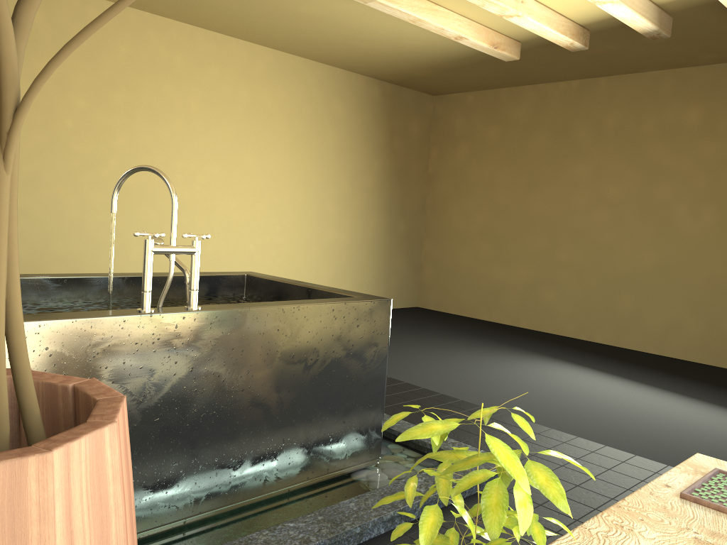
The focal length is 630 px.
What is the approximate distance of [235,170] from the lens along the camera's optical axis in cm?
597

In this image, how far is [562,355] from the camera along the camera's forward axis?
5.58 meters

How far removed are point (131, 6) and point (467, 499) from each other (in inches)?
181

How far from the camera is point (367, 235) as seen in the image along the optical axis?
7290 millimetres

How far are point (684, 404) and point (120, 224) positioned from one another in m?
4.48

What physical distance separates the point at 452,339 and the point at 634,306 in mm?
1801

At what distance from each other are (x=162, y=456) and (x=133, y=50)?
4.15 meters

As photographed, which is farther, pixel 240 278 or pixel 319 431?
pixel 240 278

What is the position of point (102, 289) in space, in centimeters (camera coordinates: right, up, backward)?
(-116, -12, -280)

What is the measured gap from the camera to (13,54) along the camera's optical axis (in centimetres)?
29

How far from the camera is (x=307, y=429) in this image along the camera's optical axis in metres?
2.43

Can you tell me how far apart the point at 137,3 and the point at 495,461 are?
5.30 m

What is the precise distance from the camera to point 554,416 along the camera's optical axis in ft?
12.2

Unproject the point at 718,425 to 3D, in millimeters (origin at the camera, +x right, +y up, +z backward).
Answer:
(2132, -975, -3777)

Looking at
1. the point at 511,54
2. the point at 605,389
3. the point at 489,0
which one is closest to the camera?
the point at 489,0

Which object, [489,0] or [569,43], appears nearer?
[489,0]

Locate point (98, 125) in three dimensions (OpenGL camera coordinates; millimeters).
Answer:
(-2127, 1105, -5050)

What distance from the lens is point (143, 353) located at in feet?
6.34

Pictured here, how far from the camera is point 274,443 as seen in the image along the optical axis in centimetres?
233

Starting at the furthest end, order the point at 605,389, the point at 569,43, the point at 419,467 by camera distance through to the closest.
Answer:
the point at 569,43 > the point at 605,389 > the point at 419,467

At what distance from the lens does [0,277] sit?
0.32m

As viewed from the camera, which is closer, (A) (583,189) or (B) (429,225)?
(A) (583,189)

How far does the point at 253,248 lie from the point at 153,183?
3.93 feet
